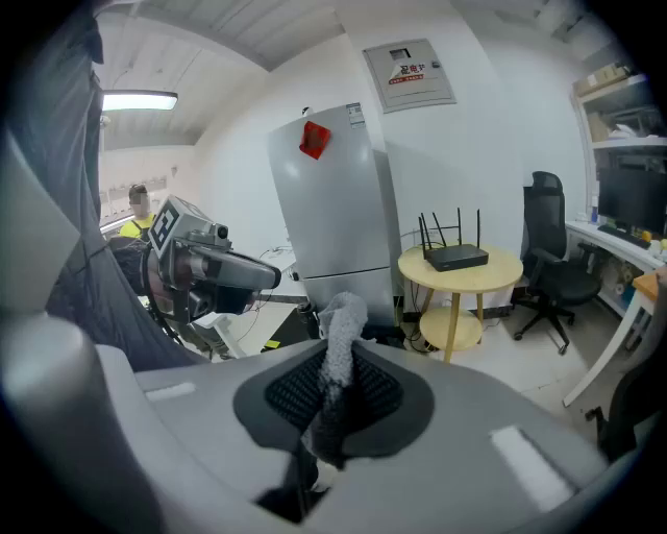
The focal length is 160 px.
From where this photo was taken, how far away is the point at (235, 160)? 1460 millimetres.
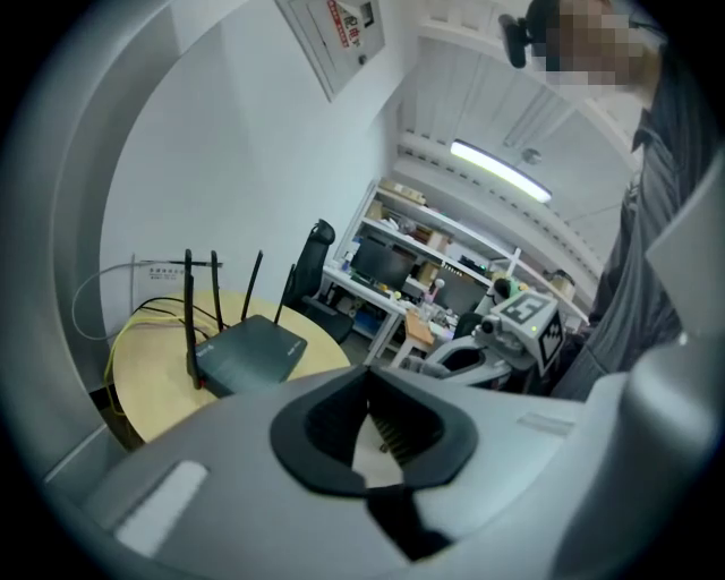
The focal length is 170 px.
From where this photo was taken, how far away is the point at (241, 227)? 521 millimetres.
